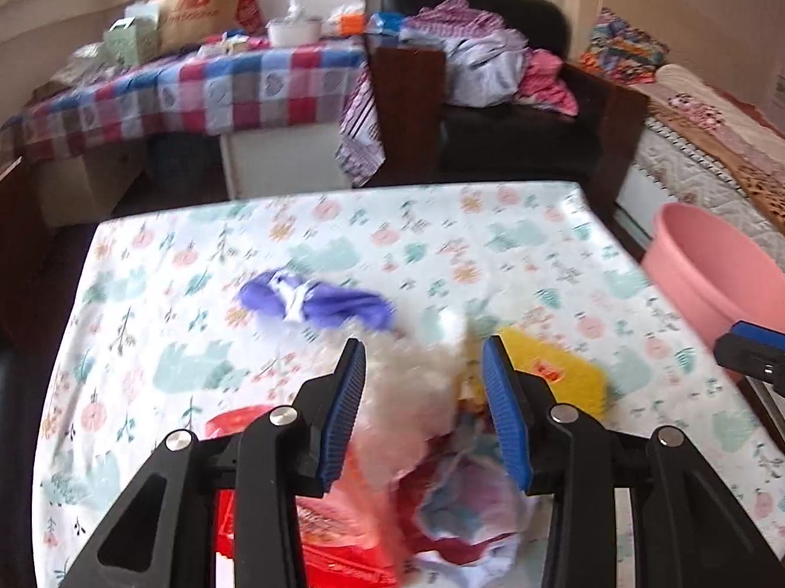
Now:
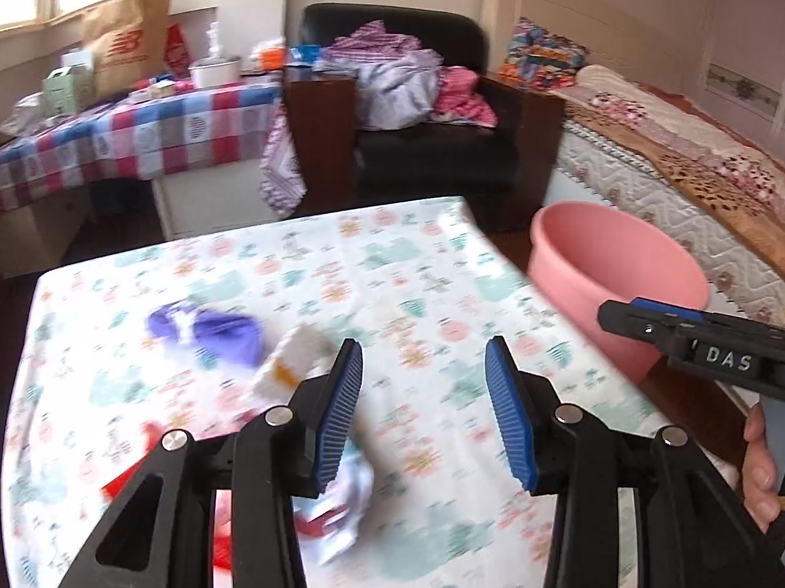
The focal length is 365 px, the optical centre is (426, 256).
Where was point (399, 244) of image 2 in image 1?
[524, 226]
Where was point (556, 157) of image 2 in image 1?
[634, 154]
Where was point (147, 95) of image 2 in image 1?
[219, 50]
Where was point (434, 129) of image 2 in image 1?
[517, 111]
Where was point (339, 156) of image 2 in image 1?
[423, 128]
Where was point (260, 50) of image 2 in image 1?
[339, 14]
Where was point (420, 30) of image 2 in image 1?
[504, 9]
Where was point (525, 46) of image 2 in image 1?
[607, 37]
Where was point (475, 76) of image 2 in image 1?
[559, 62]
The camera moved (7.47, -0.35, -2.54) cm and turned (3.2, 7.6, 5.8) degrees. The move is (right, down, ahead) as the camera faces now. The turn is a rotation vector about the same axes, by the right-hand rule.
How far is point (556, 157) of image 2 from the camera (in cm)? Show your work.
In image 1: (634, 154)
Lens distortion: too large to triangulate
Estimated depth: about 125.3 cm
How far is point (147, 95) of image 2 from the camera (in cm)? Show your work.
In image 1: (219, 50)
Lens distortion: too large to triangulate
Estimated depth: about 74.6 cm
